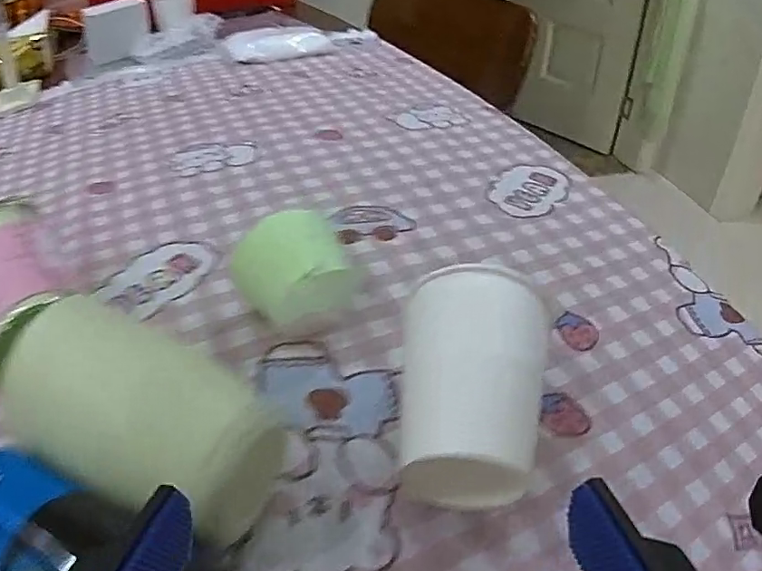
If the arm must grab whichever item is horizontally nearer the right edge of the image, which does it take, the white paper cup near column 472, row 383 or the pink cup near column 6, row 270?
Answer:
the white paper cup
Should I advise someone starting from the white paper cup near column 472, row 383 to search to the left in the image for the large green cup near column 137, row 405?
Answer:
yes
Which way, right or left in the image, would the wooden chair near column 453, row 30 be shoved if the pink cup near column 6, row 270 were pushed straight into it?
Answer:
right
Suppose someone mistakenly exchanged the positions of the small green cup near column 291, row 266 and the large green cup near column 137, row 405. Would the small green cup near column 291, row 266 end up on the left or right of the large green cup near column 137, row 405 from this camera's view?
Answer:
left
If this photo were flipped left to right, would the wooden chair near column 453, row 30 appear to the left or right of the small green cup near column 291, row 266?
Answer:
left
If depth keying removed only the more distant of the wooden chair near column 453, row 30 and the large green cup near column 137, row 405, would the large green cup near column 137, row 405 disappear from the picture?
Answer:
no
